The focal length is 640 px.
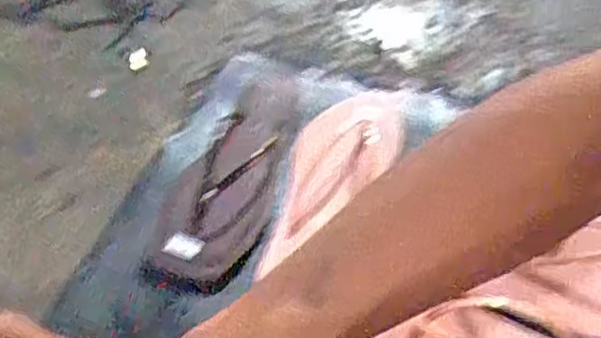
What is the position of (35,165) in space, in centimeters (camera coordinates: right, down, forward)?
(-23.1, -0.3, 56.1)

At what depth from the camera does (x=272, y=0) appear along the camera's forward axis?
762mm

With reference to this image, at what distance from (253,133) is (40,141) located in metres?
0.192

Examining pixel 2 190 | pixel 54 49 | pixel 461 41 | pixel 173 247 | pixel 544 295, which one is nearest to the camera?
pixel 544 295

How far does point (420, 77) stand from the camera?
0.684 m

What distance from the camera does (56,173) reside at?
1.810 ft

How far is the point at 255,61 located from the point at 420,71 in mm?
179

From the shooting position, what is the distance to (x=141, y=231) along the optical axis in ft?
1.673

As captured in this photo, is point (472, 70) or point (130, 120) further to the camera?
point (472, 70)

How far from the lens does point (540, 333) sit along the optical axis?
44.9 cm

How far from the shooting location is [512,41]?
736 mm

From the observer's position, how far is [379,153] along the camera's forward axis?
0.561 meters

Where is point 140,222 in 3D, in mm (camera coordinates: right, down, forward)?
(-127, 43, 511)

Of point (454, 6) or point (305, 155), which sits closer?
point (305, 155)

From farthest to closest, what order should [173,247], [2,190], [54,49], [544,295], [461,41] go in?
[461,41] > [54,49] > [2,190] > [173,247] > [544,295]

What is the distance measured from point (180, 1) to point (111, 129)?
0.723 feet

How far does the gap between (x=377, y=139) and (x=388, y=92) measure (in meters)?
0.100

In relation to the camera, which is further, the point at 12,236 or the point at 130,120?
the point at 130,120

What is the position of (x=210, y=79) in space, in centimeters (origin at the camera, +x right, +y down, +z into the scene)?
(-8.8, -8.7, 62.9)

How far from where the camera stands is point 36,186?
1.798 feet

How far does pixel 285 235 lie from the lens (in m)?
0.521

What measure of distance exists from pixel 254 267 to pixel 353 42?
0.312 m

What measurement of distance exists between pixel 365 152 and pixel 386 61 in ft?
0.563
